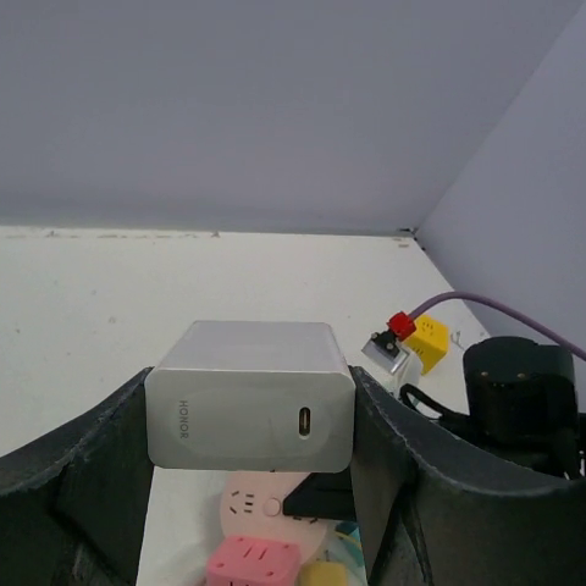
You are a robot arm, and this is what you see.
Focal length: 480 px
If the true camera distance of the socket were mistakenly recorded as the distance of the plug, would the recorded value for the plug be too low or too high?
Too high.
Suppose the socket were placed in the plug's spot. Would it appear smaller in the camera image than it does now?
No.
